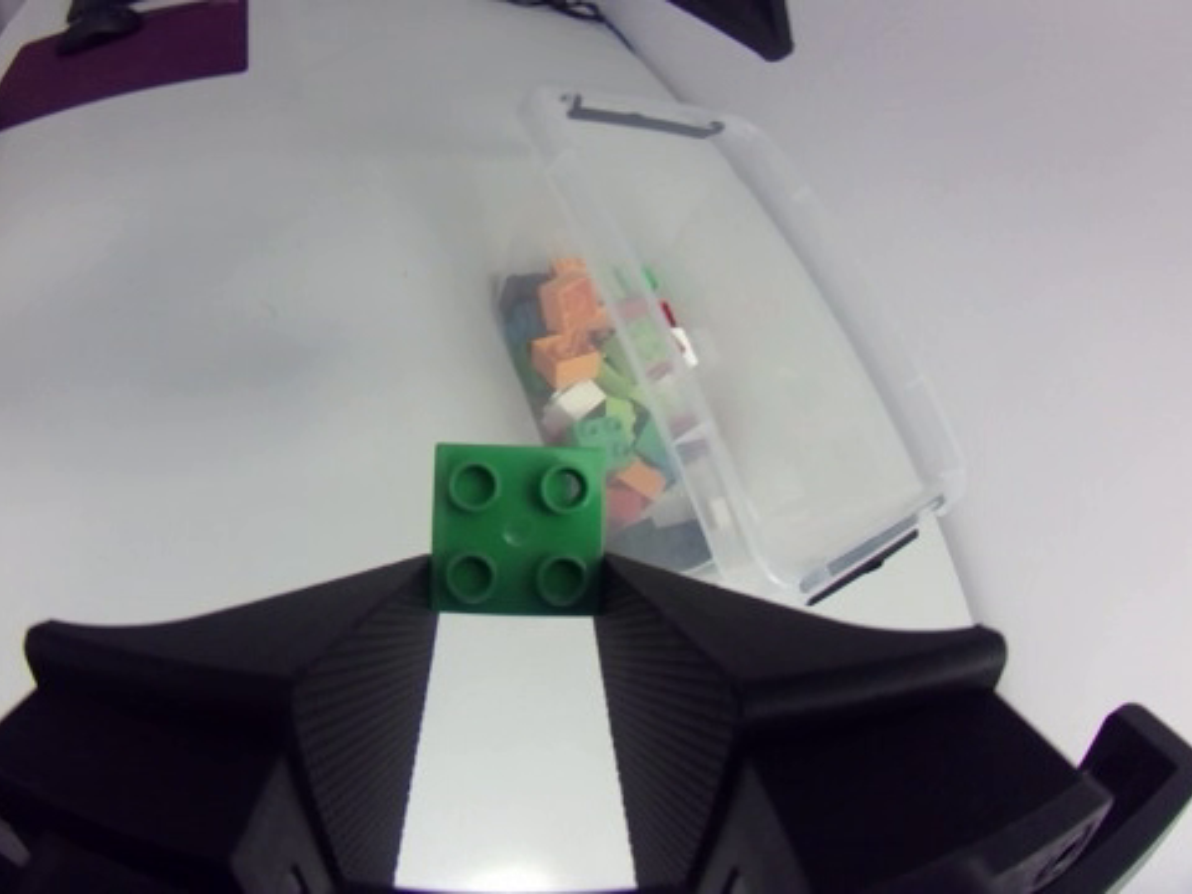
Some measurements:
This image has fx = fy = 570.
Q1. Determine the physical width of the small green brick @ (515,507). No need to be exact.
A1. 3 cm.

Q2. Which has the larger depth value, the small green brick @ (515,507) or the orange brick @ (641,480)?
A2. The orange brick.

